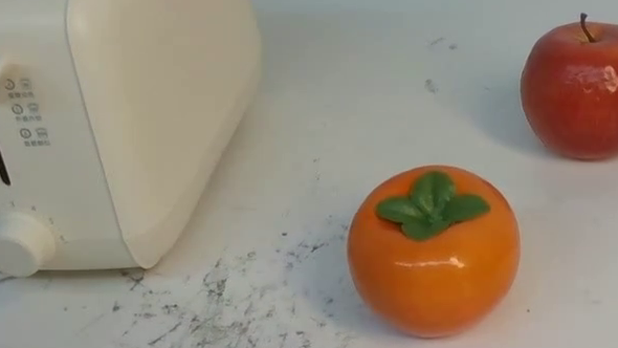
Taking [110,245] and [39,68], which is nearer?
[39,68]

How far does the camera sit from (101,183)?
47.6 cm

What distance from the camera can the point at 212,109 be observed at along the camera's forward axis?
56.4 cm

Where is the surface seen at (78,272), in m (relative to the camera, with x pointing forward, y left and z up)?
(0.549, 0.130, -0.055)

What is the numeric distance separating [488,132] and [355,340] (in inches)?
7.80

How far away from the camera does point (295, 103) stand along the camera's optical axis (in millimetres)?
677

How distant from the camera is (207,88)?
0.558m

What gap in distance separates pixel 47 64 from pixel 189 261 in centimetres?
14.7

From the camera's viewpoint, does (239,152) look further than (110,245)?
Yes

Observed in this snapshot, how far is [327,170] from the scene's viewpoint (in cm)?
59.5

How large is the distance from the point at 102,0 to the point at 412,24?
1.171ft

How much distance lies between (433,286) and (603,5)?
0.399 metres

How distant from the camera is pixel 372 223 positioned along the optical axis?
1.467ft

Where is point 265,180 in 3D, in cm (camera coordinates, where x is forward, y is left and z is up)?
(59.7, 2.7, -0.4)

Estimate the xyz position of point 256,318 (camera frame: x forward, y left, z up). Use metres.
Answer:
(0.490, 0.027, -0.074)

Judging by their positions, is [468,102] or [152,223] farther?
[468,102]

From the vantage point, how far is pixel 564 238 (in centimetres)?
50.2

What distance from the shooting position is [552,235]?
50.5cm

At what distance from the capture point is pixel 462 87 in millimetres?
656

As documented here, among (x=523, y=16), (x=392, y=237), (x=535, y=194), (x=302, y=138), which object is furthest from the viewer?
(x=523, y=16)

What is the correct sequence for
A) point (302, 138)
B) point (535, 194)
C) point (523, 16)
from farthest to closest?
point (523, 16)
point (302, 138)
point (535, 194)

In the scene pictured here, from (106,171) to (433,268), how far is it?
16.7cm

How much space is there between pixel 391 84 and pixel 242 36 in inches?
4.76
